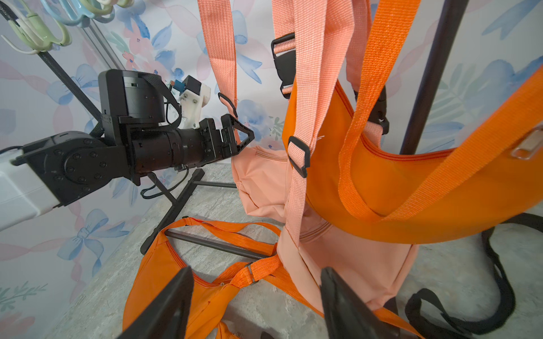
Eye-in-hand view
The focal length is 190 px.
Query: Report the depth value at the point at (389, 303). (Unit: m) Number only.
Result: 0.302
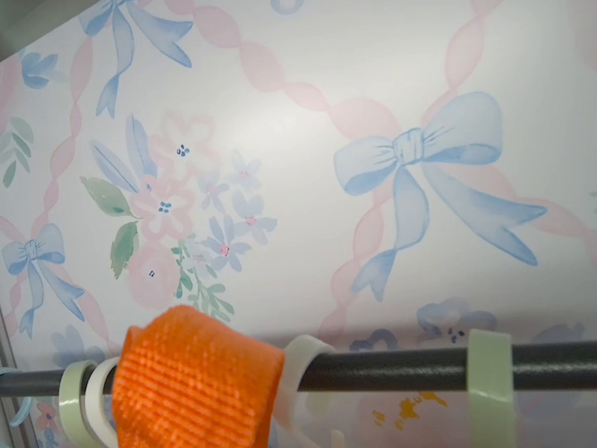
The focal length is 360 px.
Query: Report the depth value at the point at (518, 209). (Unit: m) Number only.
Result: 0.377
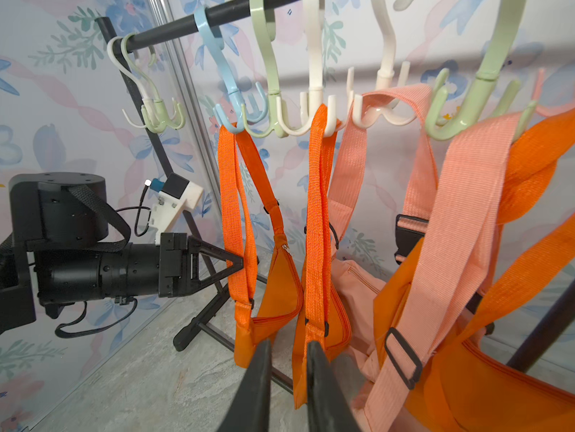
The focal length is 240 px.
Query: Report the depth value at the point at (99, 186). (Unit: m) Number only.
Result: 0.244
